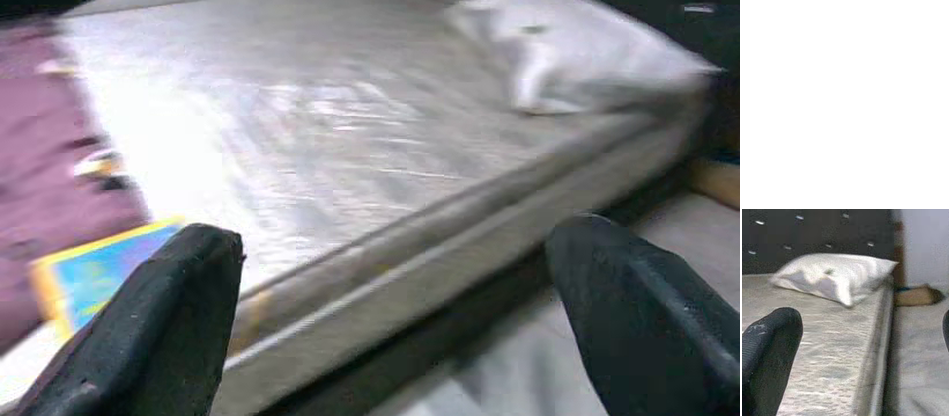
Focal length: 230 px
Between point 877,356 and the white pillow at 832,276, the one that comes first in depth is point 877,356.
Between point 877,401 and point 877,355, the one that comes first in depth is point 877,401.
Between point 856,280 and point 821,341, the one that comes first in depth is point 821,341.
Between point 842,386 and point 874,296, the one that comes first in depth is point 842,386.
